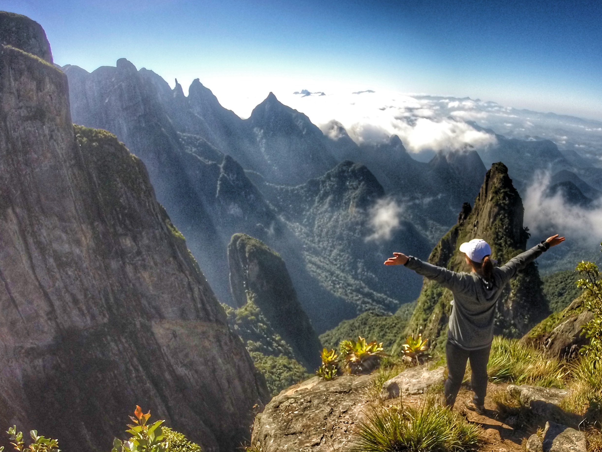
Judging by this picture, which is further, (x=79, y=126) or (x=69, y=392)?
(x=79, y=126)

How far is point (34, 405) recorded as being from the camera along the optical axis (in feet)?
99.3

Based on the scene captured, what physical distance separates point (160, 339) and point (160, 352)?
4.42 ft

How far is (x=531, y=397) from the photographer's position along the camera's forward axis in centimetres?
540

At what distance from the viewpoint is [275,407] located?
762 cm

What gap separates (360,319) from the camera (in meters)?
77.9

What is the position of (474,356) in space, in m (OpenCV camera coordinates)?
(2.65, 1.99, 5.32)

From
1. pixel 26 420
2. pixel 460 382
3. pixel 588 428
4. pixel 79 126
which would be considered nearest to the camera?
pixel 588 428

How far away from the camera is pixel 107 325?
35455mm

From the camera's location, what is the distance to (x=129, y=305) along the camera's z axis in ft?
125

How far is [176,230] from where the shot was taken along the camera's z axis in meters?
47.9

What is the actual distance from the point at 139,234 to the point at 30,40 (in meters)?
23.0

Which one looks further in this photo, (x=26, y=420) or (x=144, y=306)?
(x=144, y=306)

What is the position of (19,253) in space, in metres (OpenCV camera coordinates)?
(-23.70, 2.33, 30.76)

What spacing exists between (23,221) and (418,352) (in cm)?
3475

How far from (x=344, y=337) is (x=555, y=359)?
72.1 metres

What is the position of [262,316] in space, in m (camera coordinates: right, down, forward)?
(-8.51, 19.98, 78.96)

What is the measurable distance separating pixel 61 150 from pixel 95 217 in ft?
22.9

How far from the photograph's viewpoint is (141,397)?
114 feet

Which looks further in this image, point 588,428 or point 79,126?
point 79,126

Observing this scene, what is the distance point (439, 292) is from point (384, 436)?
4424 cm

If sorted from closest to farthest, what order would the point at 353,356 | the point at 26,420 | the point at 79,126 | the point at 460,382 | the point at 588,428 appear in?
the point at 588,428 < the point at 460,382 < the point at 353,356 < the point at 26,420 < the point at 79,126

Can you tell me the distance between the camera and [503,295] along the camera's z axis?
3600cm
